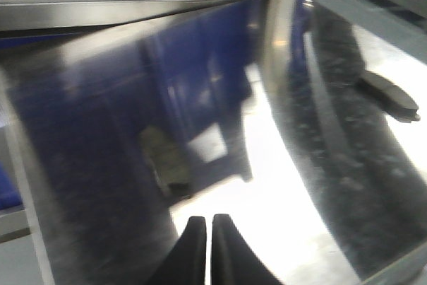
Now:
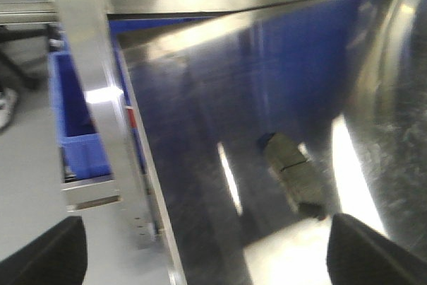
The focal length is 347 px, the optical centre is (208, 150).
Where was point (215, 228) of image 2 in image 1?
[85, 217]
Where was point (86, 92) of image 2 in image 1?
out of view
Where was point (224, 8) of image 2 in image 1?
[108, 22]
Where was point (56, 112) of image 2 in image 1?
out of view
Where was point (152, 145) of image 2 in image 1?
[25, 150]
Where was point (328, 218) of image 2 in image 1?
[195, 194]
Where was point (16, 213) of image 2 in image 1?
out of view
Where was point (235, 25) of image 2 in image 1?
[120, 36]
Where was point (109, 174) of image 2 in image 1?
[21, 203]
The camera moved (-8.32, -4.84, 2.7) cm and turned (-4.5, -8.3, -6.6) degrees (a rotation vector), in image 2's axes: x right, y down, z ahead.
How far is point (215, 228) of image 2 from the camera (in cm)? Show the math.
Same point in image 1: (85, 217)
Lens distortion: small
Corrected for the turn = (85, 217) rotated by (4.5, 8.3, 6.6) degrees = (135, 176)
Parallax in x = 135 - 215 = -80 px
Pixels from centre = 135 - 208 = -73 px
Depth = (focal length · move right - pixels from centre · move ahead) / parallax = (347 · (-8.32) - (-73) · 2.7) / (-80) = (-2887.04 - (-197.1)) / (-80) = -2689.94 / (-80) = 33.6 cm
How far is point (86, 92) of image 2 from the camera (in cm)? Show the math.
Same point in image 1: out of view, so can't triangulate
Depth by eye ≈ 59.4 cm
